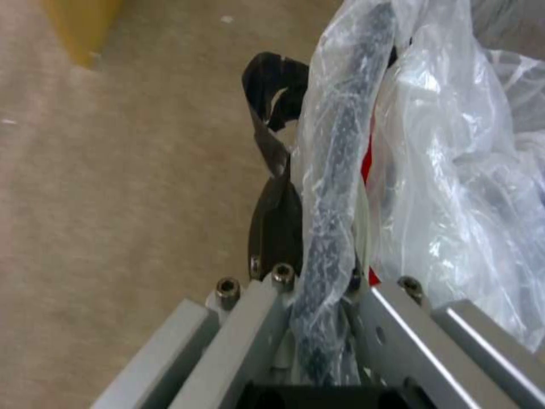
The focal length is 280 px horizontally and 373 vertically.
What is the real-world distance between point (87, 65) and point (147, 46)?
0.09 m

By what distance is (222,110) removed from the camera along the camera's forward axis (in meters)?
0.44

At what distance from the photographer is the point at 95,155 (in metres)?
0.38

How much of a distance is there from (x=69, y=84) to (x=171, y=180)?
17.7 centimetres

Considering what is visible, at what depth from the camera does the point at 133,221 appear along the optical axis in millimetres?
382

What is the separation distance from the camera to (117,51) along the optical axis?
17.09 inches

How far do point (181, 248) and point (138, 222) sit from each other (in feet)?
0.22

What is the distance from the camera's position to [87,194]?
1.204ft

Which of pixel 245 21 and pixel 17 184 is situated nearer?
pixel 17 184

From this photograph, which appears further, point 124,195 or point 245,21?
point 245,21

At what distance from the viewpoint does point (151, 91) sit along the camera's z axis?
1.422ft

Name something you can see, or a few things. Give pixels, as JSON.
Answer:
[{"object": "crinkled clear bag", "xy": [335, 148]}]

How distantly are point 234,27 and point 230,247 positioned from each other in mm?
293

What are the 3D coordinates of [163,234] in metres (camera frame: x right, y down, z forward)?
(-0.148, 0.031, 0.383)

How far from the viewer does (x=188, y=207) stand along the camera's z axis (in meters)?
0.40

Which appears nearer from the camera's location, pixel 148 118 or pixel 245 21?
pixel 148 118

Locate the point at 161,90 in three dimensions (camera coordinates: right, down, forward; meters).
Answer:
(-0.172, -0.135, 0.437)

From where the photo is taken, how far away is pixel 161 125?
42.2 cm
